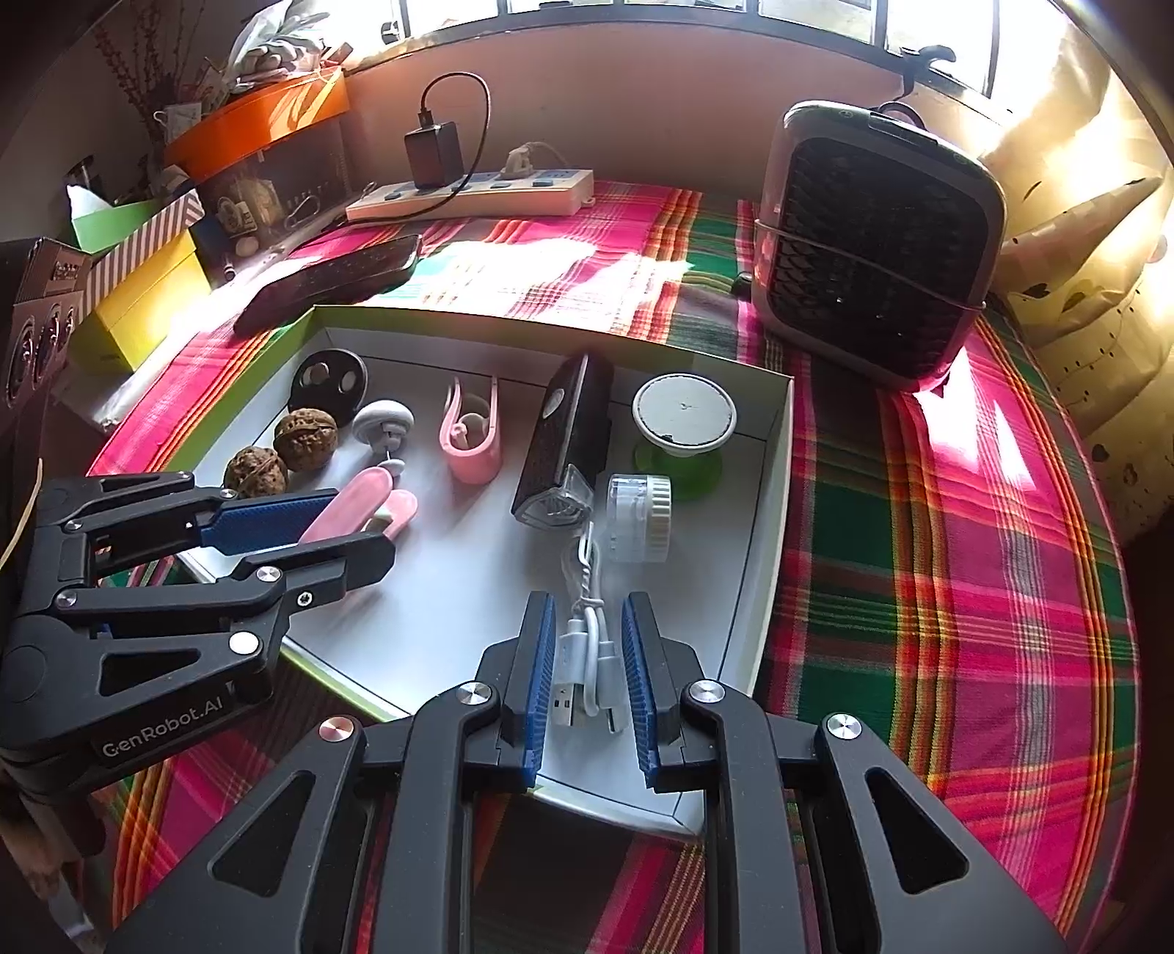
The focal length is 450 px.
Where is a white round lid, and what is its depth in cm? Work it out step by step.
Position in the image: (687, 415)
Edge pixels: (633, 414), (736, 414)
Size in pixels = 736 - 633 = 103 px
Real size: about 3.4 cm
Depth = focal length * real size / size in pixels = 450 * 3.4 / 103 = 14.9 cm
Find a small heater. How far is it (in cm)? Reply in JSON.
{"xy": [878, 230], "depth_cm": 13.7}
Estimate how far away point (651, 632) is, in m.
0.10
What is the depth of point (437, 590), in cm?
14.4
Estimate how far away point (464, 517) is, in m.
0.16
